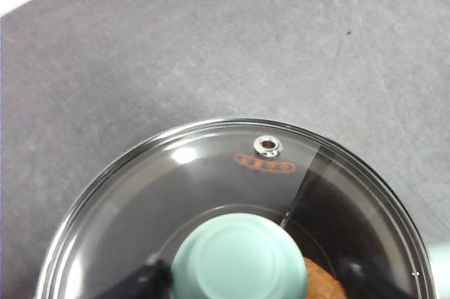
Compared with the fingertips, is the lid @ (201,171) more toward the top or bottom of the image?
Top
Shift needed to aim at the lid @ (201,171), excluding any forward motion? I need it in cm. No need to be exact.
3 left, then 1 up
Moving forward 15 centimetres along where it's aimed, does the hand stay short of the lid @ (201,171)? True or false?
False
